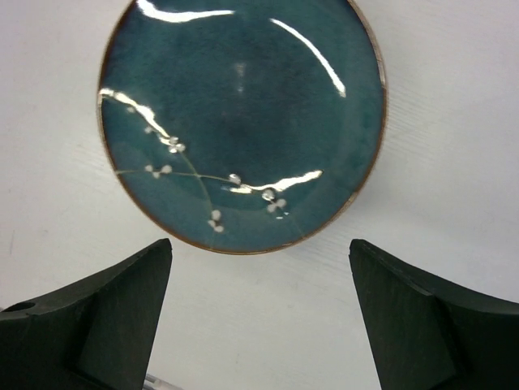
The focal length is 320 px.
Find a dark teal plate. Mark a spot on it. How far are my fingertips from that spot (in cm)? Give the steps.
Where the fingertips would meet: at (259, 247), depth ≈ 14.9 cm
Dark teal plate: at (243, 123), depth ≈ 25.5 cm
Forward = object depth - fingertip depth = 25.5 - 14.9 = 10.6 cm
Right of the fingertips ≈ -1.4 cm
Down from the fingertips ≈ -8.2 cm
Total distance = √(forward² + right² + down²) = √(10.6² + (-1.4)² + (-8.2)²) = 13.5 cm
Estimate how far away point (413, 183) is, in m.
0.266
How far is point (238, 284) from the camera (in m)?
0.311
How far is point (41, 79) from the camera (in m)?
0.297
